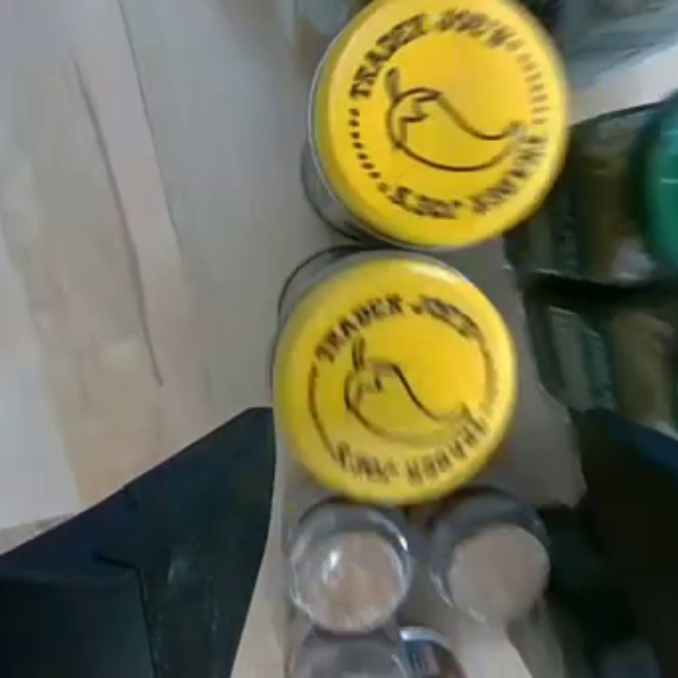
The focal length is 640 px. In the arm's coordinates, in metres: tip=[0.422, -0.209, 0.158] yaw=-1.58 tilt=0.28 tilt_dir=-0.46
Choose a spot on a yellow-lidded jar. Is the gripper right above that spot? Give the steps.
Yellow-lidded jar: at (396, 378)
Spot straight below the gripper: (419, 415)
Offset right in the picture ≈ -0.004 m
Offset up in the picture ≈ 0.007 m
Picture right, in the arm's axes = (cos(yaw), sin(yaw)) = (cos(-1.58), sin(-1.58)) = (-0.009, -1.000)
Picture up, in the arm's axes = (-sin(yaw), cos(yaw)) = (1.000, -0.009)
Move = offset right * picture right + offset up * picture up = -0.004 * (-0.009, -1.000) + 0.007 * (1.000, -0.009) = (0.007, 0.004) m
Target = tip + move = (0.422, -0.209) + (0.007, 0.004) = (0.429, -0.205) m
Distance to move = sqrt(0.007^2 + 0.004^2) = 0.008 m
Lined up (within 0.02 m)? 0.008 < 0.02, so yes
